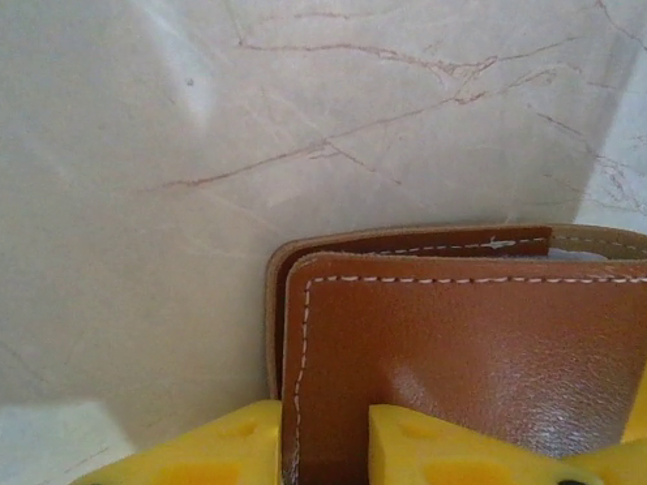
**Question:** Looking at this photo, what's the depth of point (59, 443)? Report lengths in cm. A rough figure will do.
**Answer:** ~8 cm

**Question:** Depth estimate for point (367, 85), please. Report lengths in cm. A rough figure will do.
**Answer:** ~8 cm

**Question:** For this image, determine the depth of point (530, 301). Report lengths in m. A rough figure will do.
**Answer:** ~0.09 m

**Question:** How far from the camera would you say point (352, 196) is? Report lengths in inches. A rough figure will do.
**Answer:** ~3 in

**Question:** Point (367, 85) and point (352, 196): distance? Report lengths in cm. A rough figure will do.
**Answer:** ~2 cm

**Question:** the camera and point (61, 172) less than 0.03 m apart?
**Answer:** no

